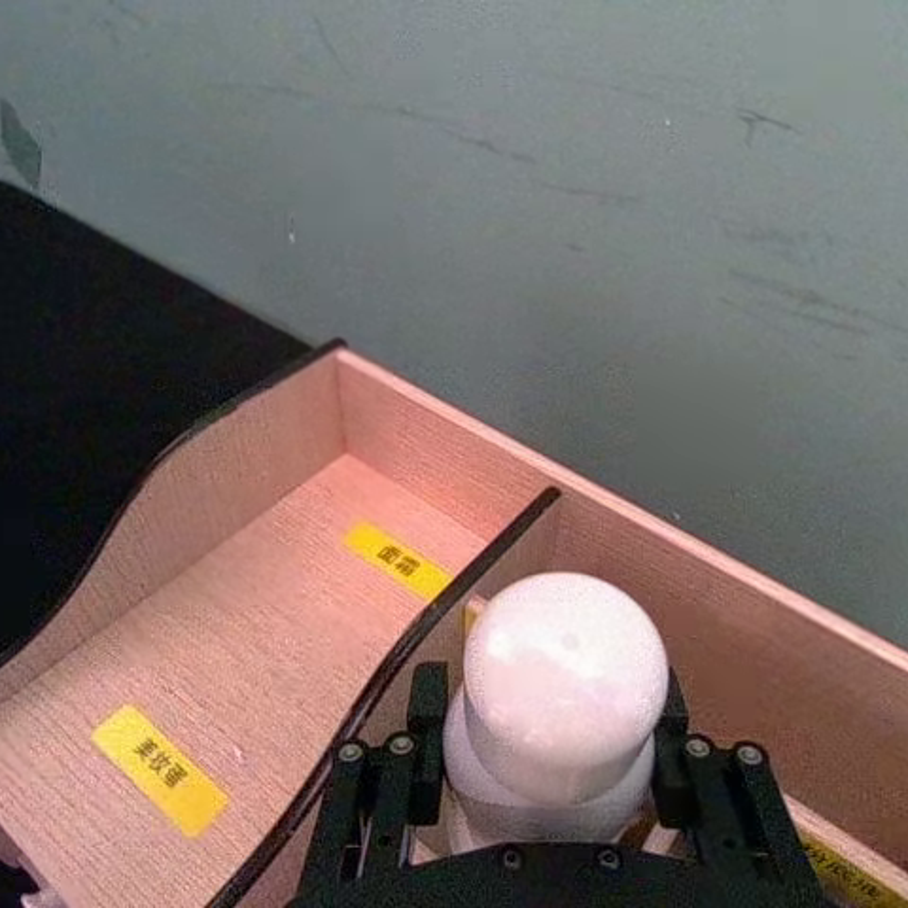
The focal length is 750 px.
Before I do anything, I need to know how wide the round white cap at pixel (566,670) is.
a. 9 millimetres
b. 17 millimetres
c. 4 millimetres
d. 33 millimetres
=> d
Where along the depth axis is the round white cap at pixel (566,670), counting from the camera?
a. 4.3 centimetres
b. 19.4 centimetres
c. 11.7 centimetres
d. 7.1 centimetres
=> c
